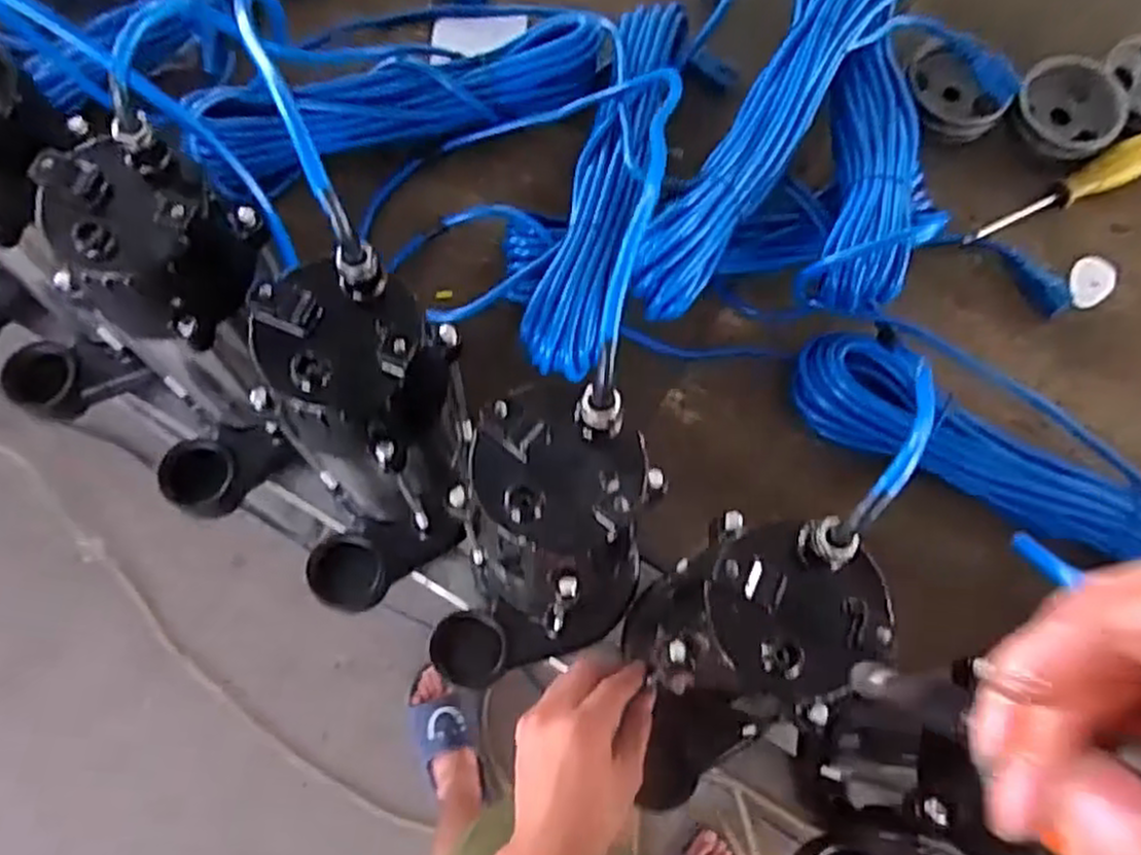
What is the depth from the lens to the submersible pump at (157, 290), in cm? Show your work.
Edge pixels: (100, 132), (270, 479)
Physical size across the line of sight ≈ 24.0 cm
Apparent size = √((270 − 100)² + (479 − 132)²) = 386 px
Focal length ≈ 790 px
Distance from the camera = focal length × physical size ÷ apparent size = 790 × 24.0 ÷ 386 = 49.1 cm
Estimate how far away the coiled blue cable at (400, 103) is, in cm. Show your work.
Edge pixels: (228, 147), (607, 32)
Physical size across the line of sight ≈ 32.8 cm
Apparent size = √((607 − 228)² + (147 − 32)²) = 396 px
Distance from the camera = focal length × physical size ÷ apparent size = 790 × 32.8 ÷ 396 = 65.4 cm
